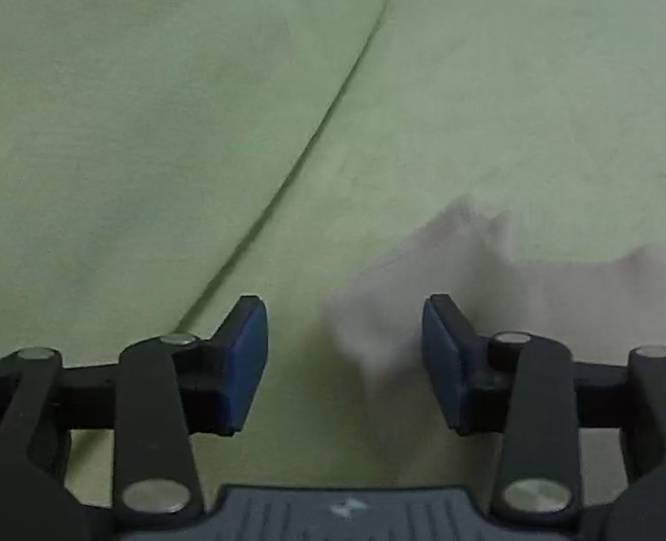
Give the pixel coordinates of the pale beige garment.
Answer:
(665, 339)

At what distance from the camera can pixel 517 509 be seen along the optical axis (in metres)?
0.063

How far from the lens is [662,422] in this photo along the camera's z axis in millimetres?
75

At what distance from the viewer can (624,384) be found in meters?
0.095

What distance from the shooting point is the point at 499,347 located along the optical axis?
111 mm

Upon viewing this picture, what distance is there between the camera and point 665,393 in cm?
8.3

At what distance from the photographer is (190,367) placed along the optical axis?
0.114m
